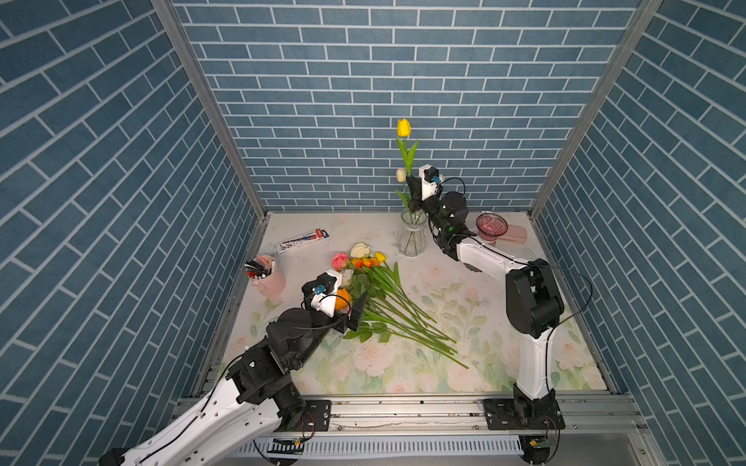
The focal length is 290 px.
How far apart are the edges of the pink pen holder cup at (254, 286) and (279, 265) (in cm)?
9.9
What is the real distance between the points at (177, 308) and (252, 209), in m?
0.545
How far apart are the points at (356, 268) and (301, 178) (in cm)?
44.1
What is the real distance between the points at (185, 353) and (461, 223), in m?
0.840
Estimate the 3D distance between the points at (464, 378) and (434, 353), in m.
0.104
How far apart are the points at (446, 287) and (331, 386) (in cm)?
48.3
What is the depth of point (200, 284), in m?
0.862
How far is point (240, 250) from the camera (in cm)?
110.4
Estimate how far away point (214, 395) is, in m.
0.471
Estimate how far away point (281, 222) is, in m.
1.211
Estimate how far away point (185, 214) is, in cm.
79.5
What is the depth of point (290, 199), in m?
1.217
